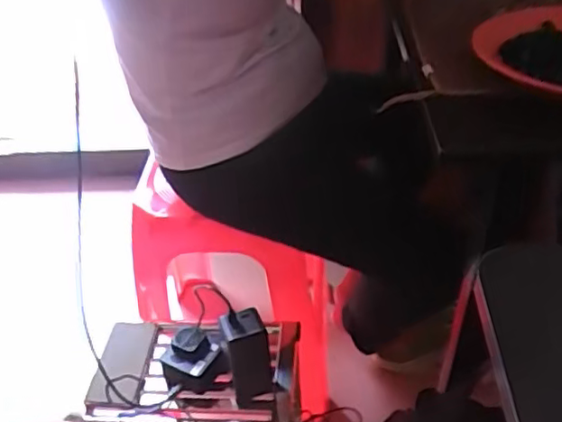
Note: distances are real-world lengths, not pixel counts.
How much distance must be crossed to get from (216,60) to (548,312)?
21.75 inches

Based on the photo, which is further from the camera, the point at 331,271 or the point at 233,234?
the point at 331,271

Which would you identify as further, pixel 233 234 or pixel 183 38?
pixel 233 234

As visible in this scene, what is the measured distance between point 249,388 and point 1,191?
4.041 ft

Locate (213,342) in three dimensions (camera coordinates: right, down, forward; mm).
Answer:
(-97, 187, 877)

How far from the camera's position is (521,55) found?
63.9cm

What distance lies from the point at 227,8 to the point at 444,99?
327 mm

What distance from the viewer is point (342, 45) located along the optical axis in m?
1.129

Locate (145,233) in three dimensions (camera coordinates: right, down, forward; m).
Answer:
(-0.212, 0.037, 0.978)

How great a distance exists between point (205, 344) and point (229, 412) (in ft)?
0.333

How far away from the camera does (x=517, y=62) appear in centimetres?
63.2

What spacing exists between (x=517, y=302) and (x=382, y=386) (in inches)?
37.38

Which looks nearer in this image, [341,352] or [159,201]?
[159,201]

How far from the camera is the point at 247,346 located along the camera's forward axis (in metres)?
0.914

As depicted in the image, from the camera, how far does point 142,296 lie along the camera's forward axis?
1.096m

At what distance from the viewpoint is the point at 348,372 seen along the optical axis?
1310 mm

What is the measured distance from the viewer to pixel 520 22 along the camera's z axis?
26.29 inches

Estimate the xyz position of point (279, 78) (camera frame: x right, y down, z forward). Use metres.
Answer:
(-0.003, -0.187, 0.922)

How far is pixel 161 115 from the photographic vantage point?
2.761ft

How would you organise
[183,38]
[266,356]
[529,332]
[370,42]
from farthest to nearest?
[370,42], [266,356], [183,38], [529,332]

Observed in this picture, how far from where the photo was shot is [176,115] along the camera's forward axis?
2.797ft

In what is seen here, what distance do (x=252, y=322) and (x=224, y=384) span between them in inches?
5.59

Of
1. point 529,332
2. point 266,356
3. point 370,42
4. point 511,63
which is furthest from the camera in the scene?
point 370,42
